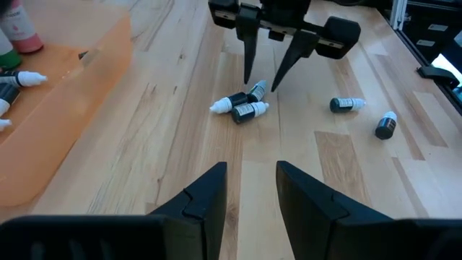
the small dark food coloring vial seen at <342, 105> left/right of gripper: Right
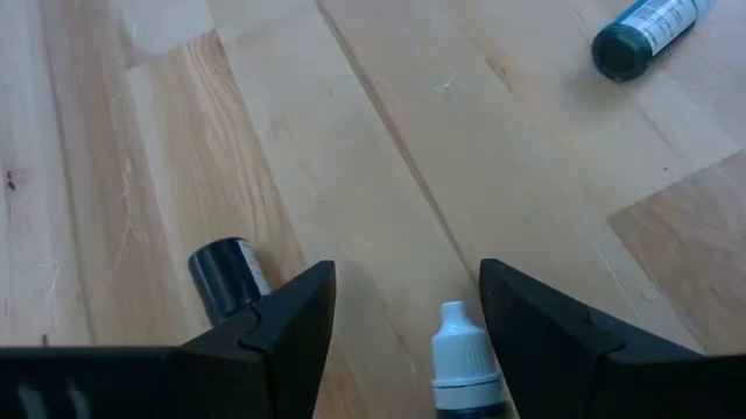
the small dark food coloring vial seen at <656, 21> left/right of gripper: Right
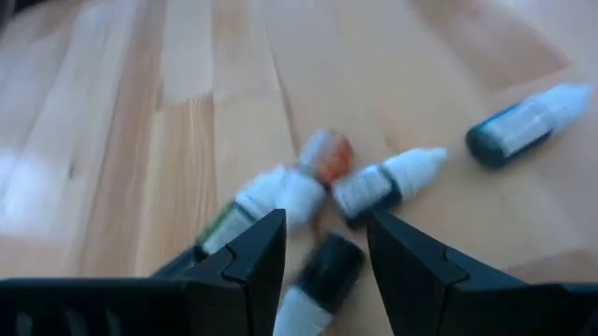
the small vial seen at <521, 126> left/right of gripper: Right
